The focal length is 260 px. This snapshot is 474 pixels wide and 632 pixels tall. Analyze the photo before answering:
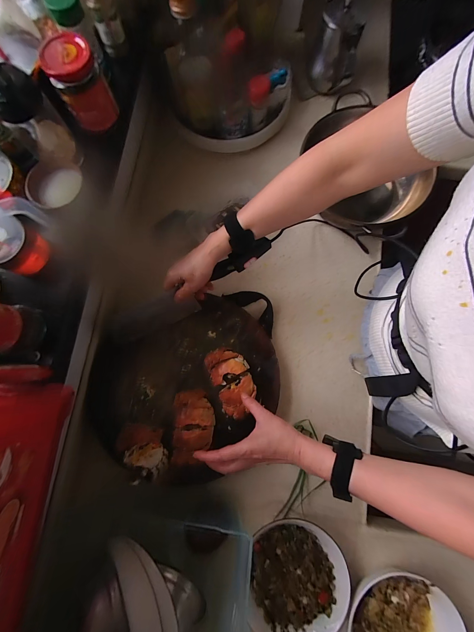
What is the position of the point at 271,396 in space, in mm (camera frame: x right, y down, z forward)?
(61, 143, 454)

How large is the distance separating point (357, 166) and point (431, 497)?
14.22 inches

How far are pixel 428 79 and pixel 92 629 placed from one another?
2.337 ft

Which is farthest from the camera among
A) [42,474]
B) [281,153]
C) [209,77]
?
[281,153]

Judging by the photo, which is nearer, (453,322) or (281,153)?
(453,322)

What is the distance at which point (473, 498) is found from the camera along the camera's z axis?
0.831 ft

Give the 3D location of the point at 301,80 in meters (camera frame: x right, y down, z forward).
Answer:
(0.154, -0.561, 0.609)

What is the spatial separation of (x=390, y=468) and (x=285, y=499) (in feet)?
0.80

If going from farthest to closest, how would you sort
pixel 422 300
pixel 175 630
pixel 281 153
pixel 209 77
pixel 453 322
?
pixel 281 153 > pixel 209 77 > pixel 175 630 > pixel 422 300 > pixel 453 322

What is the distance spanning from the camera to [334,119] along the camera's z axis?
53.0 centimetres

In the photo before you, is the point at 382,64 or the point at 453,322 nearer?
the point at 453,322

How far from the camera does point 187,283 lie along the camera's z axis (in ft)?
1.35

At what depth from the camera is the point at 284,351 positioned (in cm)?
51.9

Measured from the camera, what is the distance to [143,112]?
0.49m

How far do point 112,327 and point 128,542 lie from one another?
34.6 centimetres

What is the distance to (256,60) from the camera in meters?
0.55

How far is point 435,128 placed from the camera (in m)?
0.20

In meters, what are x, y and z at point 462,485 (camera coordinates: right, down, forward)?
(0.237, 0.178, 0.269)

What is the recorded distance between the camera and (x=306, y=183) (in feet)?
1.03

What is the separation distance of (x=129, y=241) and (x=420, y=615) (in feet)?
2.71

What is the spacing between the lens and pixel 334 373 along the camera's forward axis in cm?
51.4

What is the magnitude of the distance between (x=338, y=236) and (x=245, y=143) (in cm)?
29.7

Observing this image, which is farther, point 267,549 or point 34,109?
point 267,549
